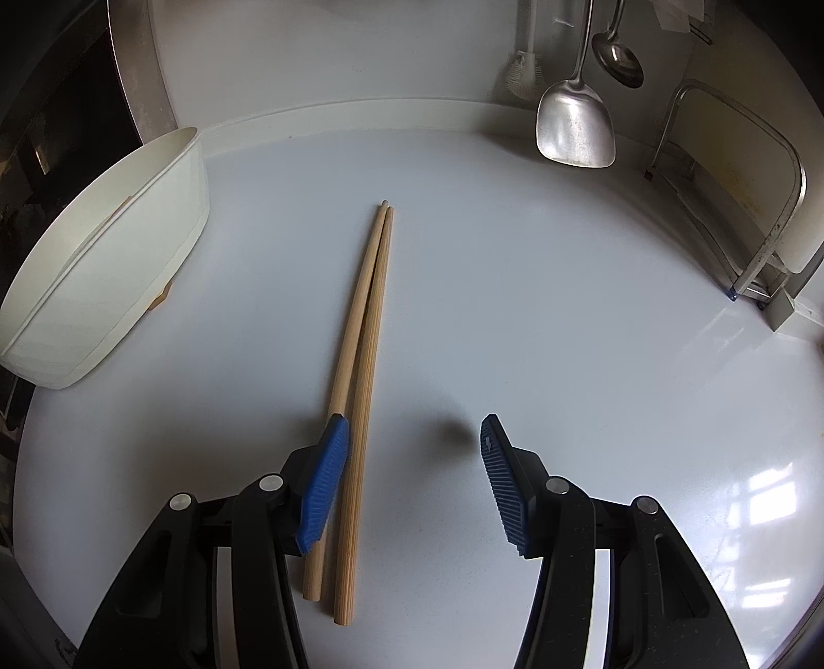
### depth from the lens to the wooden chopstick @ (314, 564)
97 millimetres

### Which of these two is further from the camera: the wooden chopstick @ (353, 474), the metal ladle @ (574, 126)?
the metal ladle

